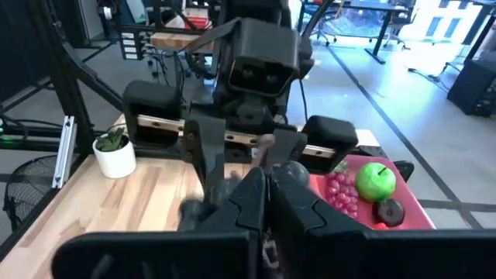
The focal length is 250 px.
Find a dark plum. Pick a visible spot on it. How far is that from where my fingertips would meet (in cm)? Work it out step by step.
Where the fingertips would meet: pixel (271, 180), depth ≈ 10.9 cm
Dark plum: pixel (387, 211), depth ≈ 46.8 cm
Forward = object depth − fingertip depth = 46.8 − 10.9 = 35.9 cm
Right of the fingertips ≈ 25.3 cm
Down from the fingertips ≈ 11.9 cm
Straight-line distance = √(forward² + right² + down²) = √(35.9² + 25.3² + 11.9²) = 45.5 cm
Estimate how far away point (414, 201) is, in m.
0.473
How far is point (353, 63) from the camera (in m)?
4.026
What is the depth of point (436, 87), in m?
3.373
